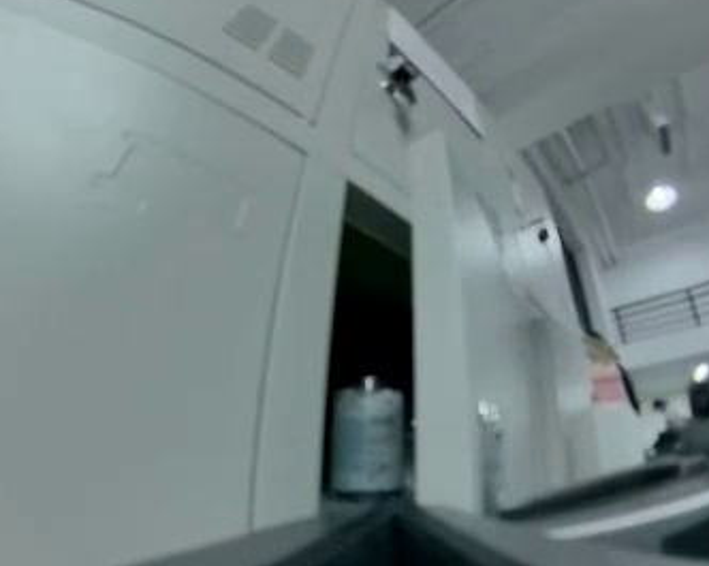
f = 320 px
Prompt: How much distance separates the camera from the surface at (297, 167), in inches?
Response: Looks like 7.3 inches.

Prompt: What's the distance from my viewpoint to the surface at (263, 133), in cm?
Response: The surface at (263, 133) sits about 17.8 centimeters away.

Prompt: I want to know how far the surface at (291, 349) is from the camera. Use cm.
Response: Estimated at 14.0 centimeters.

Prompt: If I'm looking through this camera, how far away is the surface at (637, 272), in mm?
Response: Depth: 5005 millimeters.

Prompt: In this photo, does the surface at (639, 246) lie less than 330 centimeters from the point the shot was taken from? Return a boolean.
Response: false

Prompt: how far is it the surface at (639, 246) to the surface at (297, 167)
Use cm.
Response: Around 755.8 centimeters, point to point.

